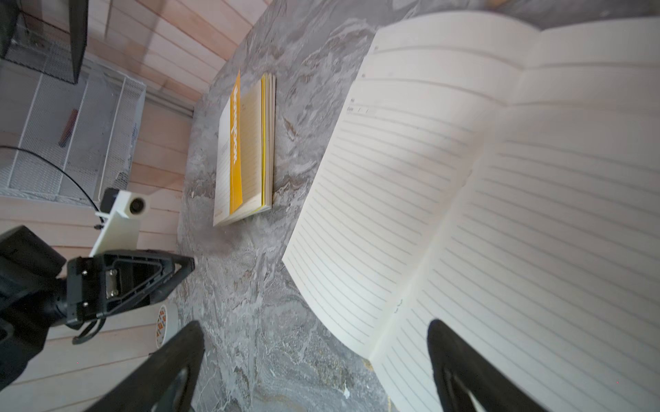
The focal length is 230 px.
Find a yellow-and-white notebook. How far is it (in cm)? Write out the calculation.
Location: (246, 150)
Opposite edges: (242, 218), (249, 87)
Size in the image = sqrt((249 - 242)^2 + (218 - 87)^2) = 131 px
Real size ≈ 21.5 cm
Depth = focal length * real size / size in the image = 230 * 21.5 / 131 = 37.7 cm
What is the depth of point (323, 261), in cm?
24.7
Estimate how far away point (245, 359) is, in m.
0.324
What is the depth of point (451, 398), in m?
0.080
